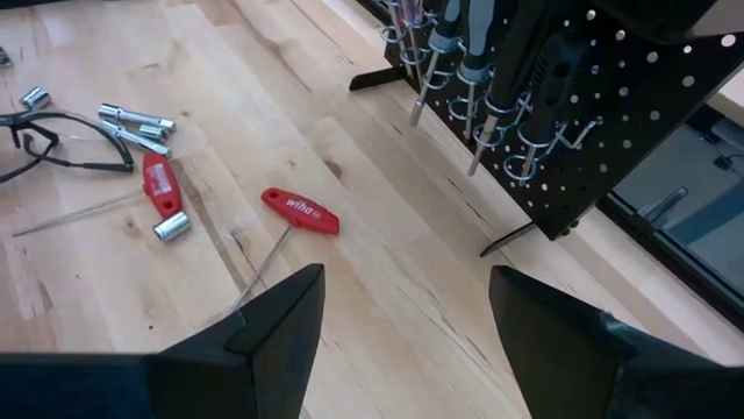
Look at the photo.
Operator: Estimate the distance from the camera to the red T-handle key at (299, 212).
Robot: The red T-handle key at (299, 212) sits about 332 millimetres away.
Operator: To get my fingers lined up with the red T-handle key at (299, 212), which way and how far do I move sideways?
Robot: That's 77 millimetres to the left.
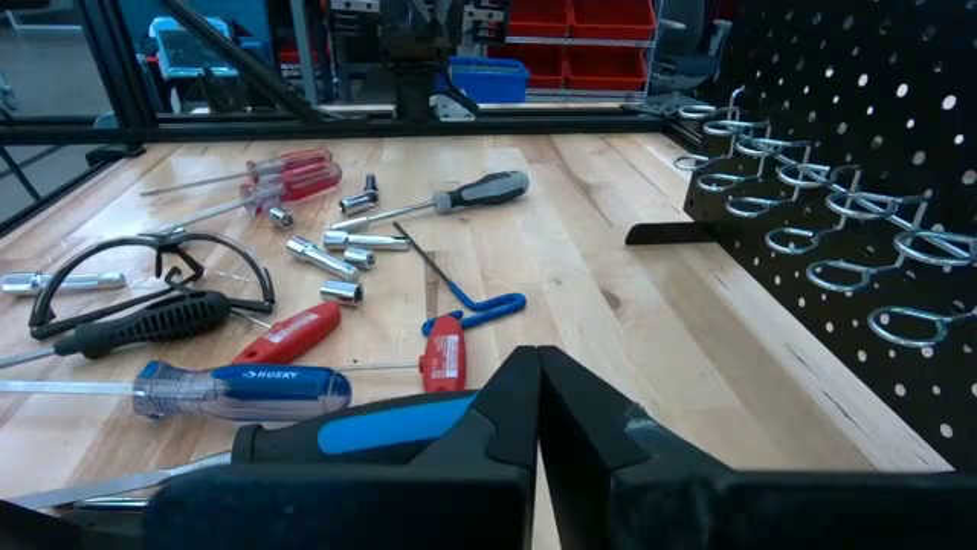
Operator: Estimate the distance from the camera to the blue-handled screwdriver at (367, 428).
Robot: The blue-handled screwdriver at (367, 428) sits about 222 millimetres away.
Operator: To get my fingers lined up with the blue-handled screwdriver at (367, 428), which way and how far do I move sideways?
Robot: That's 66 millimetres to the left.
